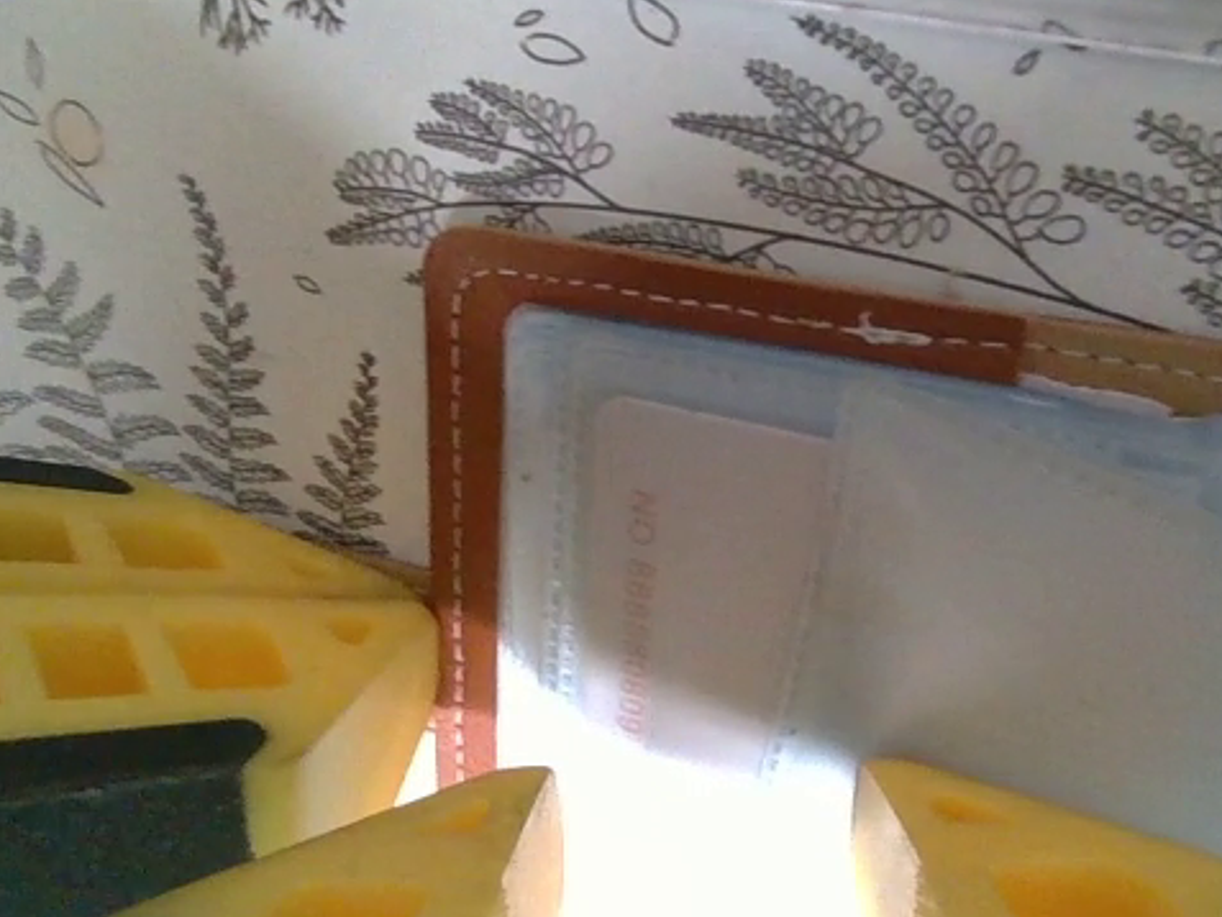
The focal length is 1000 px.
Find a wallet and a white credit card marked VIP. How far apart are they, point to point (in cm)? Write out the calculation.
Wallet: at (774, 531), depth ≈ 9.5 cm
White credit card marked VIP: at (700, 503), depth ≈ 9.7 cm
Offset across the image ≈ 0.7 cm
Depth offset = 9.7 − 9.5 = 0.2 cm
Straight-line distance = √(offset across the image² + depth offset²) = √(0.7² + 0.2²) = 0.7 cm
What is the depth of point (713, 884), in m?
0.111
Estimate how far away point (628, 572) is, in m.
0.103
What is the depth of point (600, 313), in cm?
9.7
